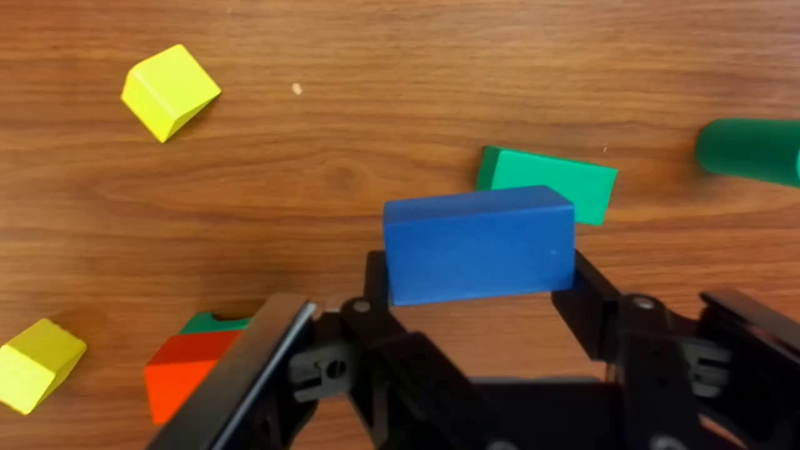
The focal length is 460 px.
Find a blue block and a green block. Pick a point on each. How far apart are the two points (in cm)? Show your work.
Blue block: pixel (480, 252), depth: about 15.7 cm
Green block: pixel (554, 172), depth: about 22.8 cm
Offset across the image: about 6.1 cm
Depth offset = 22.8 - 15.7 = 7.1 cm
Distance = sqrt(offset across the image^2 + depth offset^2) = sqrt(6.1^2 + 7.1^2) = 9.4 cm
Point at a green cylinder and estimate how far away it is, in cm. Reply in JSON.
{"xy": [746, 149], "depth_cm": 22.7}
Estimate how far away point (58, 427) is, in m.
0.28
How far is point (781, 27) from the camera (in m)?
0.25
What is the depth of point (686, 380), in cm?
8.8
